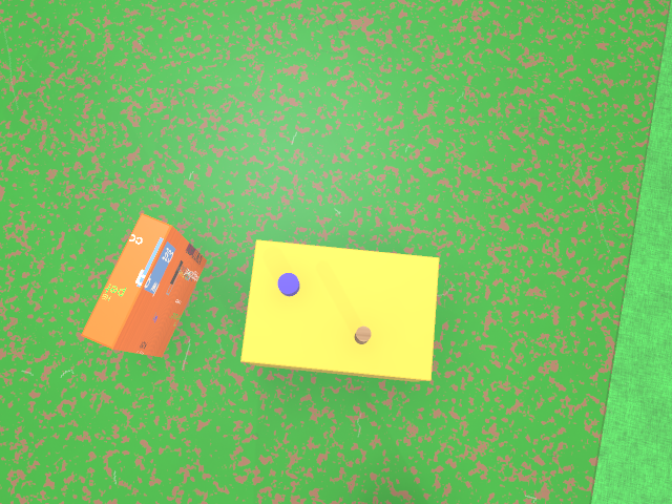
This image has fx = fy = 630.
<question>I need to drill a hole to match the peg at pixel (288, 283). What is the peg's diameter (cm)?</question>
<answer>1.0 cm</answer>
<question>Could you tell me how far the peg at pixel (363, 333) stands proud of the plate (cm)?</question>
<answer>2.0 cm</answer>
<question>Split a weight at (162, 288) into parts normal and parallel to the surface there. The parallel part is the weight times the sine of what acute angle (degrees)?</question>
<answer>90 deg</answer>
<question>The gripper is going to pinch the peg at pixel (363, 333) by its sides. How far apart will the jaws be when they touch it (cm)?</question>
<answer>0.7 cm</answer>
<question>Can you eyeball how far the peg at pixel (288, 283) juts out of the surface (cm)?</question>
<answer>0.9 cm</answer>
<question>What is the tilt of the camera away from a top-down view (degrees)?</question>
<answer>12 deg</answer>
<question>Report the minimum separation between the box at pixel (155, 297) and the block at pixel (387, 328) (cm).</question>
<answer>3.8 cm</answer>
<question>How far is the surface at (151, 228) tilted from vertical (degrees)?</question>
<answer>90 deg</answer>
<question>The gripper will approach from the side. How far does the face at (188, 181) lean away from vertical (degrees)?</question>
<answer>90 deg</answer>
